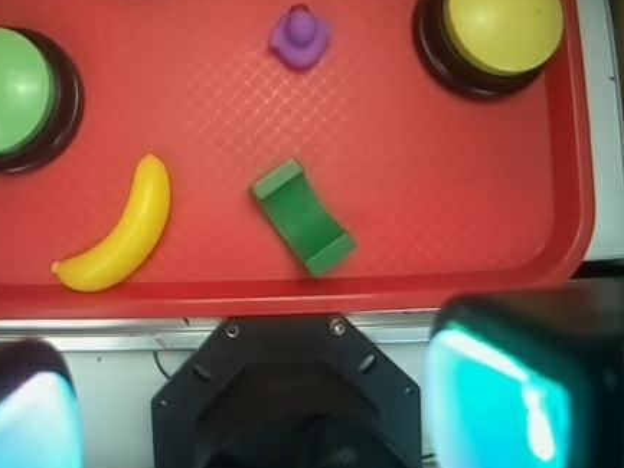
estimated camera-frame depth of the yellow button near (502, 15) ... 10.3in.
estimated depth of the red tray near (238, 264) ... 11.1in.
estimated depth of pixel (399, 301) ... 11.3in.
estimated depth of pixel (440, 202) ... 11.8in.
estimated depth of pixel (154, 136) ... 10.7in.
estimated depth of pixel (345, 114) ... 11.4in.
